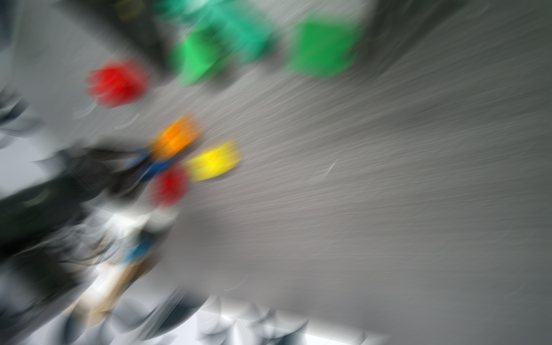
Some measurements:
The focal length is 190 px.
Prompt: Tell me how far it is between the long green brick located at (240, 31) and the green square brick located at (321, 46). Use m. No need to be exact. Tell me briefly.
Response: Looks like 0.07 m.

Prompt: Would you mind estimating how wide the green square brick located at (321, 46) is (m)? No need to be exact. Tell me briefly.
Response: 0.04 m

